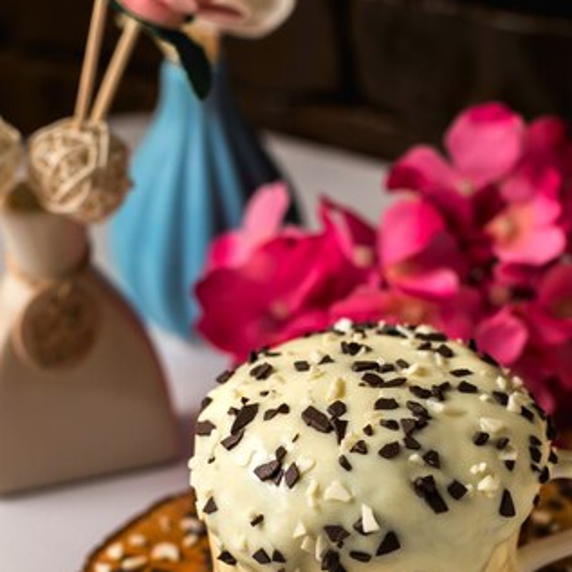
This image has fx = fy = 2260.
Is the point at <488, 184> at less than 48 in from the camera? Answer: Yes.
I want to know how far the blue ceramic vase at pixel <183, 193> is from the point at <74, 522>. I need it in inches. Tell me briefly. Answer: Around 6.0 in.
How far do you reckon the point at <378, 388> is from the diffuser stick at pixel <98, 20> in inches? Tell me briefly. Answer: Close to 6.2 in.
depth of the blue ceramic vase at pixel <183, 193>
I need it in inches. Answer in a sentence. Answer: I'd estimate 34.7 in.
